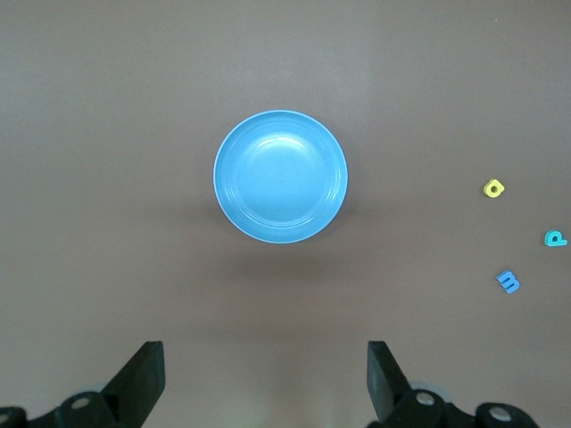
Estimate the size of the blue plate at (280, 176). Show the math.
Actual size ≈ 19.7 cm
Edge pixels: (213, 176), (347, 176)
Apparent size = 347 - 213 = 134 px
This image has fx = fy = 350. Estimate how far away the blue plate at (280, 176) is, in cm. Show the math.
Depth = focal length * actual size / apparent size = 350 * 19.7 / 134 = 51.5 cm
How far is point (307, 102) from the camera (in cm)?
50.8
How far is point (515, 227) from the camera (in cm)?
55.3
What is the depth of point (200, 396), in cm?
62.5
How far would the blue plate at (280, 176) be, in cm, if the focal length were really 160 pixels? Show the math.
Depth = focal length * actual size / apparent size = 160 * 19.7 / 134 = 23.5 cm
